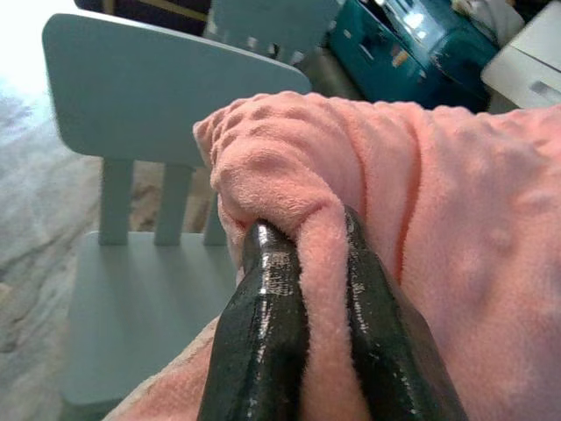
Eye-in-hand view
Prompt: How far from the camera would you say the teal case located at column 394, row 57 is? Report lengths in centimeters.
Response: 92.2 centimeters.

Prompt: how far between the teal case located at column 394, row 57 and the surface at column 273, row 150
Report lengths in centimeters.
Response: 96.3 centimeters.

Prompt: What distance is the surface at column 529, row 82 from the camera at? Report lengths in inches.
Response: 28.0 inches.

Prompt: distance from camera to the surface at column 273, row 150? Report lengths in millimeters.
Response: 86 millimeters.

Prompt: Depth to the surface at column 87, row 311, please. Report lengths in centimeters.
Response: 49.7 centimeters.

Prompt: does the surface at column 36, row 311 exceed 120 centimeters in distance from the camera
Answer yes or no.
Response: No.

